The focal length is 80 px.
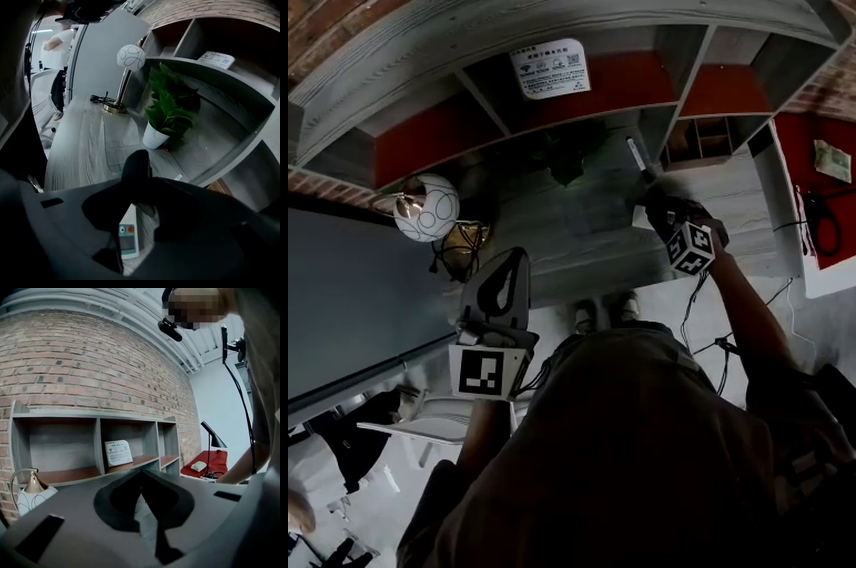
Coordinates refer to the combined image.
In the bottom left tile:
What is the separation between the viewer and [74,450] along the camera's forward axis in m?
0.31

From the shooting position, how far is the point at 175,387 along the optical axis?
108.3 centimetres

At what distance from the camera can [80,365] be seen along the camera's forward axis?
35.5cm

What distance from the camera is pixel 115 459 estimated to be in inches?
13.91

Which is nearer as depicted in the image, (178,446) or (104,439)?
(104,439)

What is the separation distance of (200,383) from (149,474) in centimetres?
245.5

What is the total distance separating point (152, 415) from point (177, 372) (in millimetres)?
1257

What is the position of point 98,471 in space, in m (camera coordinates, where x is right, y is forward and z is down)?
(-0.167, 0.291, 0.175)

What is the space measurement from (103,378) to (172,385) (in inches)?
36.65

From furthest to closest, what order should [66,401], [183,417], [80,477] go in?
[183,417], [66,401], [80,477]

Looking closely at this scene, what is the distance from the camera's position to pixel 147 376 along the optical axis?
0.71 metres

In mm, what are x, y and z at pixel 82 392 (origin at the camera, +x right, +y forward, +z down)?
(-305, 367, -193)

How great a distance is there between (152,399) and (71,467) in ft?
2.41

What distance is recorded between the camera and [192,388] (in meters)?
1.79

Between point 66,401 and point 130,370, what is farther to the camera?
point 130,370

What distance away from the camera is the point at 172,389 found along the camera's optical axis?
1.00 m

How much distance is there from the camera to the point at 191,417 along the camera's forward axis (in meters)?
1.32
